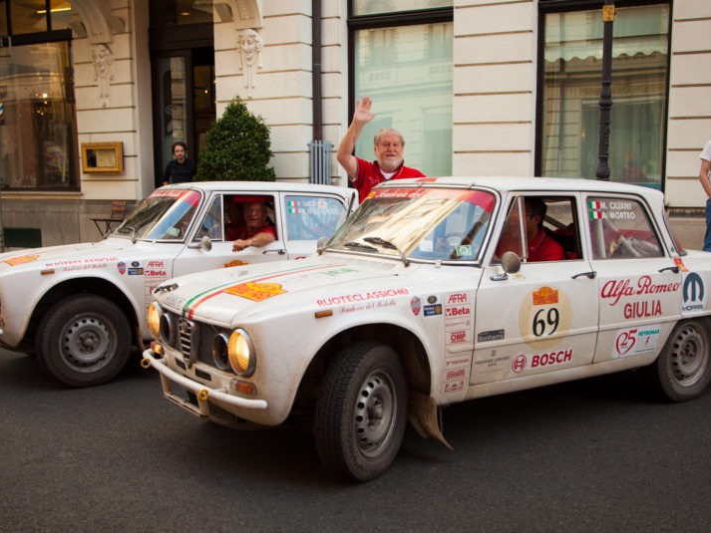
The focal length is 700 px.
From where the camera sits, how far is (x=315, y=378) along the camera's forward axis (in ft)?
13.3

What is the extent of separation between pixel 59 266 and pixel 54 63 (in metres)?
11.7

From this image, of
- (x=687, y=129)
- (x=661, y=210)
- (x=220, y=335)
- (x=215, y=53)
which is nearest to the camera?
(x=220, y=335)

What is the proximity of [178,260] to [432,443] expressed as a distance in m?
2.85

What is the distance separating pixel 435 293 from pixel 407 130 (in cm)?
919

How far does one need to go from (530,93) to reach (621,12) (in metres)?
1.93

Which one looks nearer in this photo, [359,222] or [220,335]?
[220,335]

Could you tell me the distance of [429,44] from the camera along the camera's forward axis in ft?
40.8

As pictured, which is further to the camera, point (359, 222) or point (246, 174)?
point (246, 174)

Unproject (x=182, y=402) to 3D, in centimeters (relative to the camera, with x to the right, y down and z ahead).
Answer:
(-100, 79, 405)

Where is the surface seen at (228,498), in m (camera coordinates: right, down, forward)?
(-0.67, 1.22, 3.67)

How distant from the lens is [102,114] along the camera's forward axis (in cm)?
1449

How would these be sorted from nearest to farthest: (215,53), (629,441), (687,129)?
(629,441), (687,129), (215,53)

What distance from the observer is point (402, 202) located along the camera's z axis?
4.82m

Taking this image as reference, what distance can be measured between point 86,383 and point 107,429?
3.65 ft

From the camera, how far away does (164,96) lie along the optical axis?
14.8 metres

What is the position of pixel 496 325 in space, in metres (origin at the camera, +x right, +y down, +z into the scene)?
(0.86, 0.36, 4.27)

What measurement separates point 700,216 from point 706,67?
2159mm

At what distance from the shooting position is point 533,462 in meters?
4.16

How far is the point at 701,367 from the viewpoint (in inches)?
215

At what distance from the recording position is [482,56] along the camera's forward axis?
1132cm

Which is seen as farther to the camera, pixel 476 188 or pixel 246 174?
pixel 246 174

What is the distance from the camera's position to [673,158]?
10442mm
